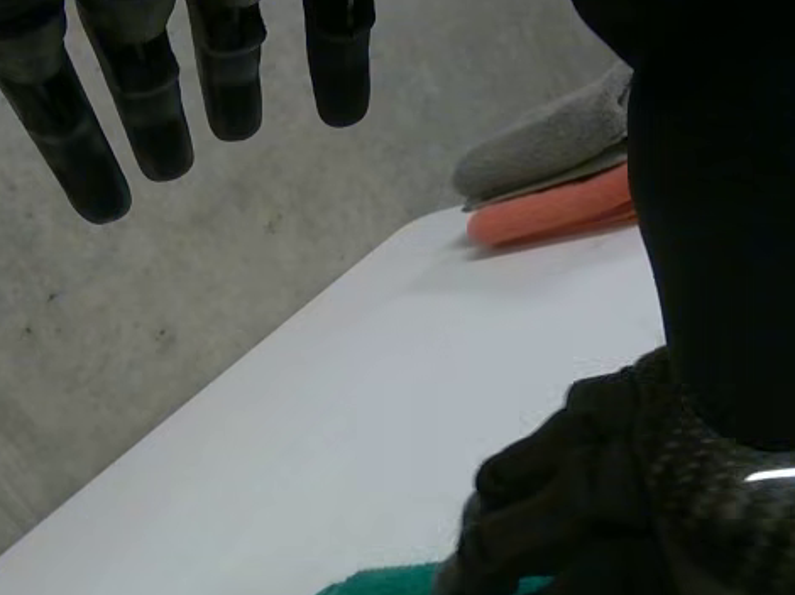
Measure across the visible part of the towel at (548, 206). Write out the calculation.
Real size ≈ 4.5 cm
Opposite edges: (544, 190), (556, 236)
Size in the image = sqrt((556 - 544)^2 + (236 - 190)^2) = 48 px
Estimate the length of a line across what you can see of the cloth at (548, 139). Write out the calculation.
Real size ≈ 6.7 cm
Opposite edges: (533, 113), (571, 178)
Size in the image = sqrt((571 - 533)^2 + (178 - 113)^2) = 75 px
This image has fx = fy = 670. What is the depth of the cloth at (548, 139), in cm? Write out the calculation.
Depth = focal length * real size / size in the image = 670 * 6.7 / 75 = 59.9 cm
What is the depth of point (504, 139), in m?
0.618
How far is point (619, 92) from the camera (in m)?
0.523
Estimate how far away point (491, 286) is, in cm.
59.8
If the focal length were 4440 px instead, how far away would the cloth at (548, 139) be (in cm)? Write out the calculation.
Depth = focal length * real size / size in the image = 4440 * 6.7 / 75 = 396.6 cm
